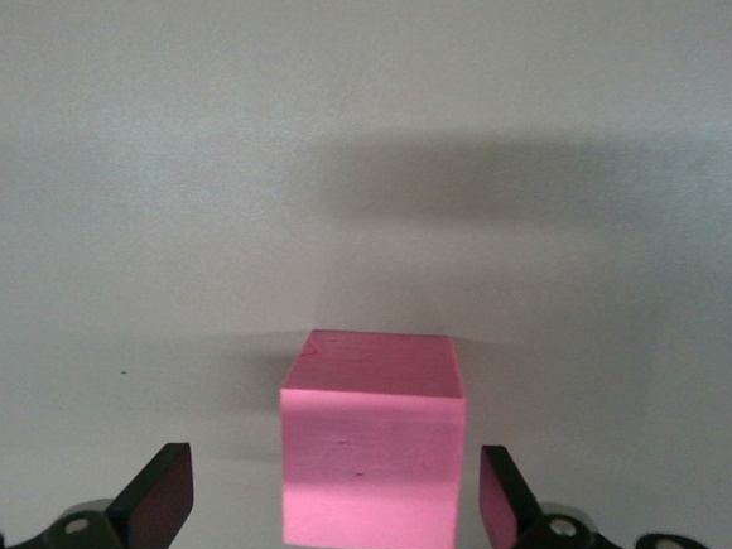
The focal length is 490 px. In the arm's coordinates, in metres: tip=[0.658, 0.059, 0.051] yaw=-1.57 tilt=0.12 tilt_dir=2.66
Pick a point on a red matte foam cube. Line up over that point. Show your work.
Red matte foam cube: at (374, 453)
Spot straight below the gripper: (335, 473)
Offset right in the picture ≈ 0.013 m
Offset up in the picture ≈ 0.009 m
Picture right, in the arm's axes = (cos(yaw), sin(yaw)) = (cos(-1.57), sin(-1.57)) = (0.001, -1.000)
Picture up, in the arm's axes = (-sin(yaw), cos(yaw)) = (1.000, 0.001)
Move = offset right × picture right + offset up × picture up = 0.013 × (0.001, -1.000) + 0.009 × (1.000, 0.001) = (0.009, -0.013) m
Target = tip + move = (0.658, 0.059) + (0.009, -0.013) = (0.667, 0.046) m
Distance to move = √(0.009² + (-0.013)²) = 0.016 m
Already lined up (within 0.02 m)? 0.016 < 0.02, so yes
